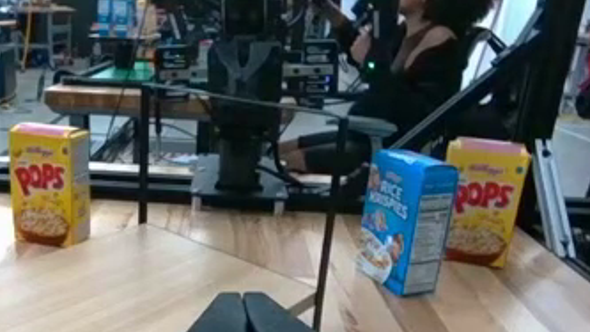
Q1. In three-dimensional space, how far apart are pixel 149,270 and pixel 38,27? Give it in millimetres.
A1. 4906 millimetres

Q2. In three-dimensional space, how far apart are pixel 6,22 and pixel 372,276? Give it in millimetres.
A2. 4846 millimetres

Q3. In three-dimensional space, how far apart are pixel 530,71 and pixel 495,316? Give it in millimetres.
A3. 355 millimetres

Q4. Depth estimate for pixel 38,27, please. Give it in millimetres.
A4. 4710 millimetres

Q5. Say whether pixel 372,276 is located less than 400 millimetres from the camera that shot this.
A5. No

Q6. Which object, pixel 6,22 or pixel 530,71, has more distance to the camera?
A6. Pixel 6,22

